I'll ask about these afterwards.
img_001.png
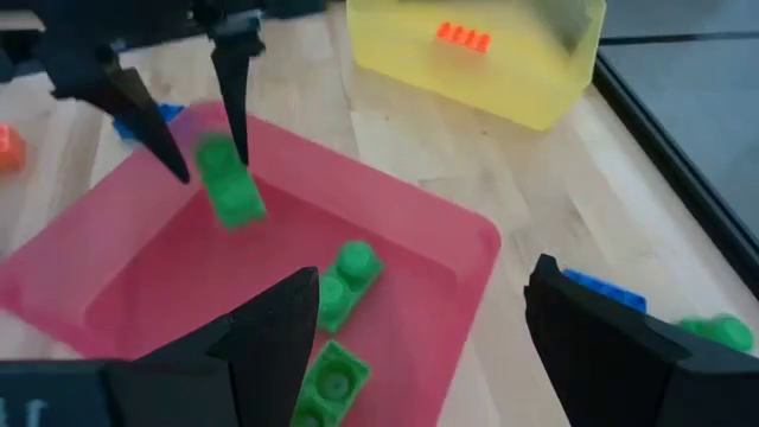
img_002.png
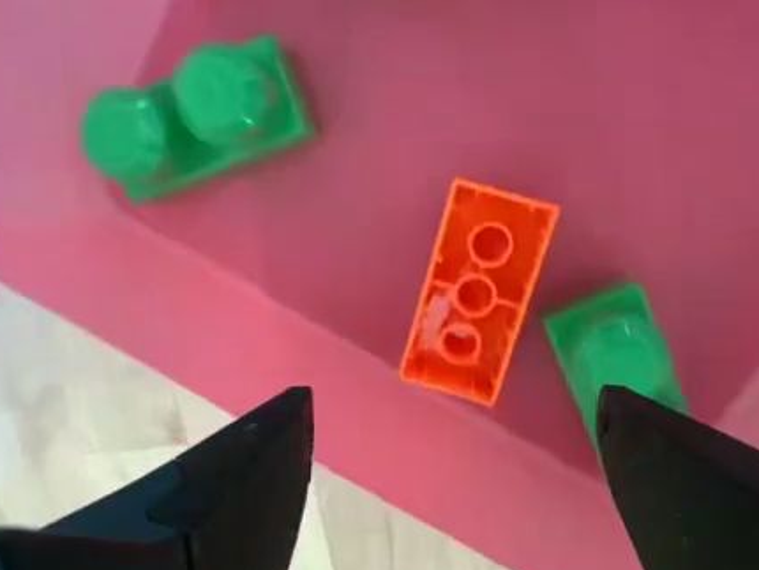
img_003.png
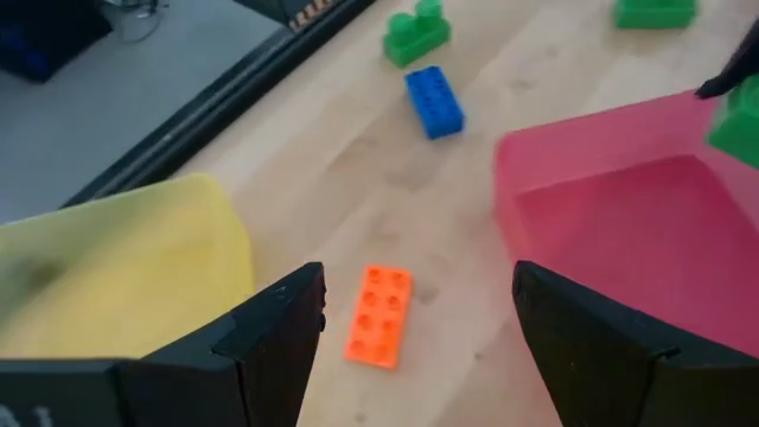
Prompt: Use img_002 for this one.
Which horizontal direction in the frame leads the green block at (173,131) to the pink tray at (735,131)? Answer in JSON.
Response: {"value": "right"}

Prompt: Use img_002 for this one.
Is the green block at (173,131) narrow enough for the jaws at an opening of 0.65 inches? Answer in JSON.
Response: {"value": false}

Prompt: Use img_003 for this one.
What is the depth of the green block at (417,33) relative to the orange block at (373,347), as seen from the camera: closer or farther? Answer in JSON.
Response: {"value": "farther"}

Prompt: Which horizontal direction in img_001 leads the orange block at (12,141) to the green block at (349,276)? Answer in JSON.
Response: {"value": "right"}

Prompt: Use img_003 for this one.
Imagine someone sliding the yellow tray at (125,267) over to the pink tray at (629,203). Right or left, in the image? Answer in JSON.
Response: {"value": "right"}

